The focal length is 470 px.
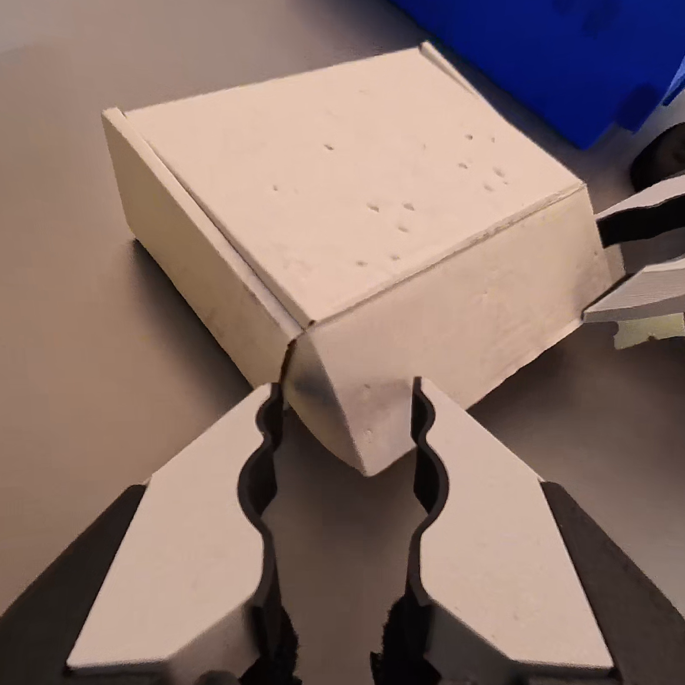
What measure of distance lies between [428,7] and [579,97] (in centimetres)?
12.2

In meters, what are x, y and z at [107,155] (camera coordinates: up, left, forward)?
(0.082, 0.108, 0.241)

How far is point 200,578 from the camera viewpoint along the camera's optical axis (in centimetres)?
6.9

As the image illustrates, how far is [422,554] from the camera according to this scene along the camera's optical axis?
7.3cm

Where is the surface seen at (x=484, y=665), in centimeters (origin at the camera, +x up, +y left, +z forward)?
(-4.4, -1.9, 5.7)

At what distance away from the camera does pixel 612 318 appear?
0.20 m

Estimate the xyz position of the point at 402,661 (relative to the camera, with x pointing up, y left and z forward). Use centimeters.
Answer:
(-10.9, -2.0, 14.4)

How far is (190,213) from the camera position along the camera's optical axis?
160mm

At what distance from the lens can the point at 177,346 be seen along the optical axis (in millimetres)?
193

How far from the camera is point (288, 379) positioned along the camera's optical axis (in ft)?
0.52

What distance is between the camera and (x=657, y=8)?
11.16 inches

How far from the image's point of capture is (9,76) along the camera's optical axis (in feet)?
0.83

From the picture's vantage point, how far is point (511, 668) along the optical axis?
5.5 centimetres
